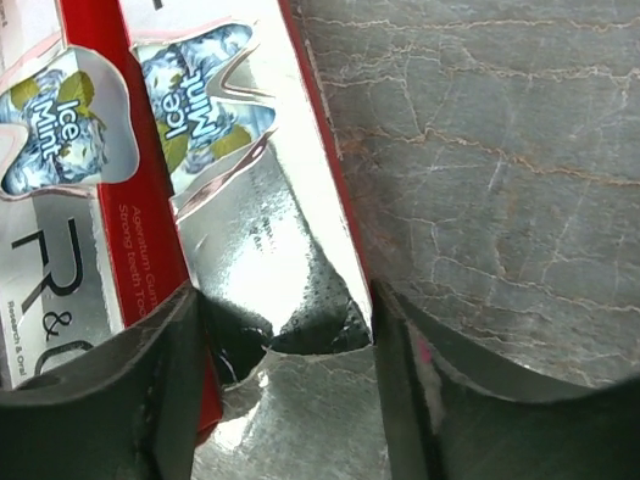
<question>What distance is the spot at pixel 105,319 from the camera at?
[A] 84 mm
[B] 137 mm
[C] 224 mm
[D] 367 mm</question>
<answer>[B]</answer>
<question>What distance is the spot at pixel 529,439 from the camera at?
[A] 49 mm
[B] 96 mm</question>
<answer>[A]</answer>
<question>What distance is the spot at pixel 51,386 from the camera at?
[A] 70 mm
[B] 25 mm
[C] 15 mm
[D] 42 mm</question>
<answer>[A]</answer>
